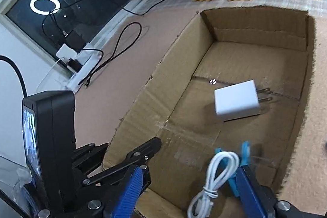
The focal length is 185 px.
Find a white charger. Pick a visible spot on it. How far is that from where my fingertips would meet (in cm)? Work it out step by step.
Where the fingertips would meet: at (190, 171), depth ≈ 12.9 cm
White charger: at (237, 101), depth ≈ 19.2 cm
Ahead = object depth - fingertip depth = 19.2 - 12.9 = 6.3 cm
Right of the fingertips ≈ 5.0 cm
Down from the fingertips ≈ -5.7 cm
Straight-line distance = √(ahead² + right² + down²) = √(6.3² + 5.0² + (-5.7)²) = 9.9 cm
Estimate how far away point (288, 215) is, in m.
0.07
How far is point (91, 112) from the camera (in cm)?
35.6
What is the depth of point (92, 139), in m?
0.31
